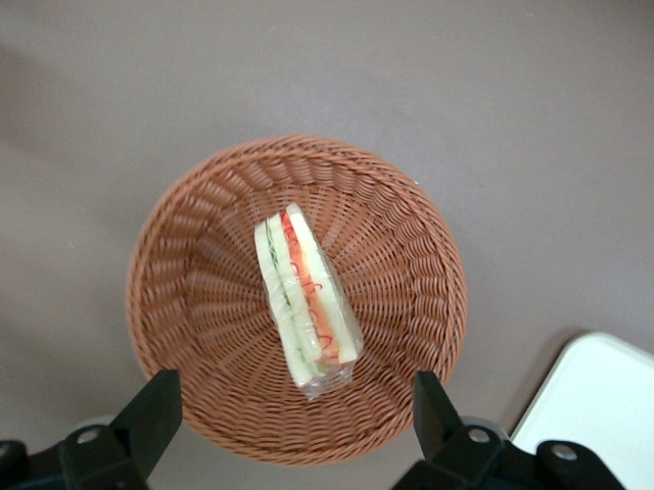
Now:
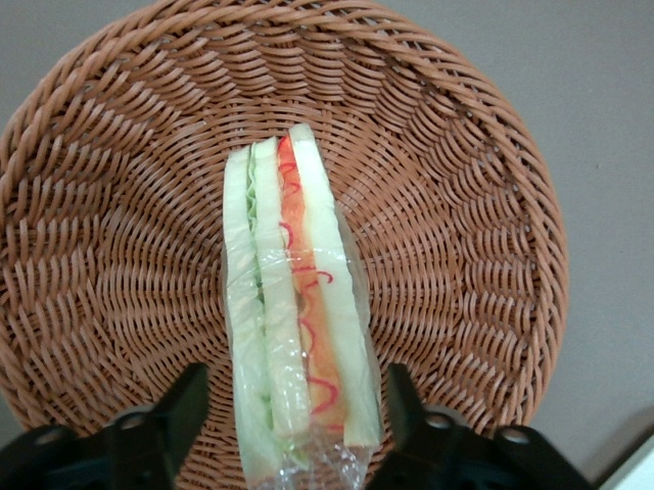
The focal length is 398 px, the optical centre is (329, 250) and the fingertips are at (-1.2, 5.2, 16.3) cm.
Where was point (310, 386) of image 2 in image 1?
[319, 339]
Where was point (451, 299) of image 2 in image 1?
[405, 286]
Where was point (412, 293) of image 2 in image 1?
[379, 286]
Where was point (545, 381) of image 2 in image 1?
[463, 325]
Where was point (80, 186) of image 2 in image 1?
[173, 262]
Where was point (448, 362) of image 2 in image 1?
[413, 325]
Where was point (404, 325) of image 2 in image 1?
[379, 307]
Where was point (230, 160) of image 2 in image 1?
[256, 231]
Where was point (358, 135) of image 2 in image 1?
[327, 199]
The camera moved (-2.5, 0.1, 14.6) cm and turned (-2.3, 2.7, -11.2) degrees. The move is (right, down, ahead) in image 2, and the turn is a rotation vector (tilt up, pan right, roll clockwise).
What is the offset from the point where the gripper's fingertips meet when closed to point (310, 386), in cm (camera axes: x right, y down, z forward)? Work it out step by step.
In image 1: (319, 339)
Lens distortion: small
With the camera's turn undone = (319, 339) rotated by (2.3, -2.7, 11.2) degrees = (285, 317)
Parallax in y = 317 - 386 = -69 px
Pixels from centre = 317 - 250 = 67 px
Depth = (focal length * move down - pixels from centre * move ahead) / parallax = (398 * 0.1 - 67 * 14.6) / (-69) = (39.8 - 978.2) / (-69) = -938.4 / (-69) = 13.6 cm
Right of the camera = (x - centre x) * depth / focal length = (310 - 329) * 13.6 / 398 = -0.6 cm
Down from the camera = (y - centre y) * depth / focal length = (386 - 250) * 13.6 / 398 = 4.6 cm
From the fingertips = (right, down, depth) - fingertips = (-0.6, 4.6, 13.6) - (-1.2, 5.2, 16.3) = (0.6, -0.6, -2.7) cm
Would the fingertips close on that exact spot? maybe
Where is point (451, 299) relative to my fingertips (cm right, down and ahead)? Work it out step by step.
In image 1: (405, 286)
Lens distortion: small
With the camera's turn undone = (405, 286) rotated by (2.3, -2.7, 11.2) degrees = (379, 282)
Parallax in x = 379 - 451 = -72 px
Pixels from centre = 379 - 329 = 50 px
Depth = (focal length * move right - pixels from centre * move ahead) / parallax = (398 * (-2.5) - 50 * 14.6) / (-72) = (-995 - 730) / (-72) = -1725 / (-72) = 24.0 cm
Right of the camera = (x - centre x) * depth / focal length = (451 - 329) * 24.0 / 398 = 7.4 cm
Down from the camera = (y - centre y) * depth / focal length = (299 - 250) * 24.0 / 398 = 3.0 cm
From the fingertips = (right, down, depth) - fingertips = (7.4, 3.0, 24.0) - (-1.2, 5.2, 16.3) = (8.6, -2.2, 7.7) cm
Would the fingertips close on that exact spot? no
